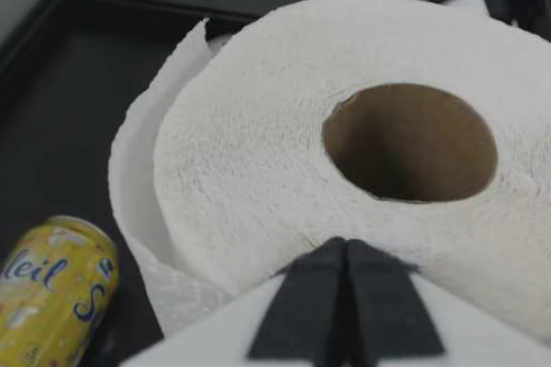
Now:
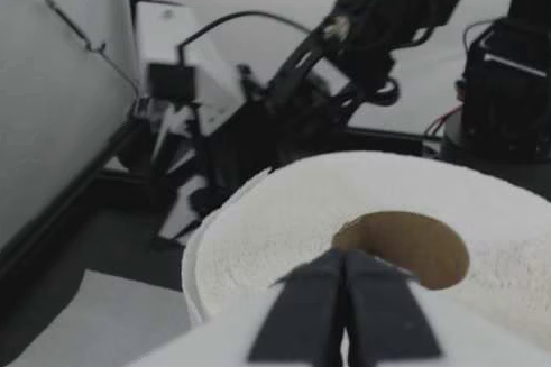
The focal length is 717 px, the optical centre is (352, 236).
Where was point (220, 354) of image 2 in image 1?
on the gripper
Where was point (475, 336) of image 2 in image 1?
on the gripper
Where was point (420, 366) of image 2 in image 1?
on the gripper
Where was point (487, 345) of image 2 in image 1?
on the gripper
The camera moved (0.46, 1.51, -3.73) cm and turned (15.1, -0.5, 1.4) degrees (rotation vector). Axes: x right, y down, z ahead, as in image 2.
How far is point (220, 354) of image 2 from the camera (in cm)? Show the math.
In image 1: it moves with the camera, so can't triangulate
Depth by eye ≈ 7.4 cm
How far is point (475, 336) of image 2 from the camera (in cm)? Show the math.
In image 1: it moves with the camera, so can't triangulate
Depth by eye ≈ 7.9 cm
